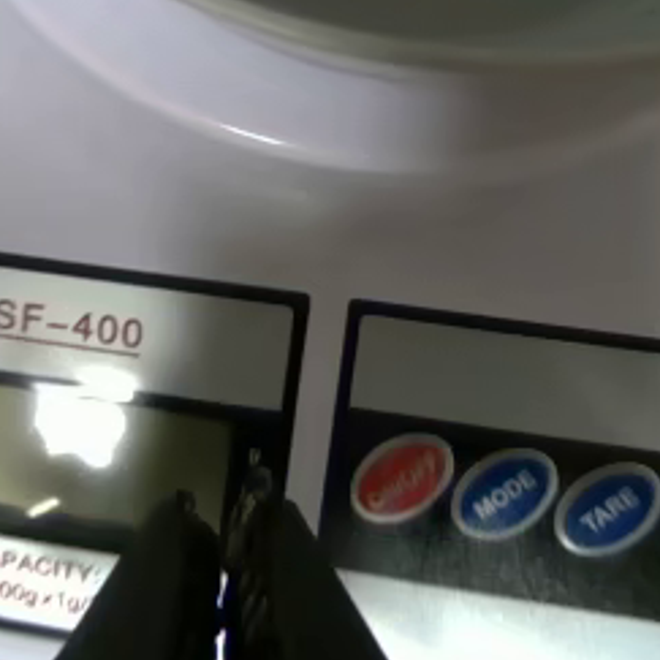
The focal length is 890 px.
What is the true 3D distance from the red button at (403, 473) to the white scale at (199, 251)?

4.3 centimeters

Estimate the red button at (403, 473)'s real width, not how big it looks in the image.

Close to 1.3 centimeters.

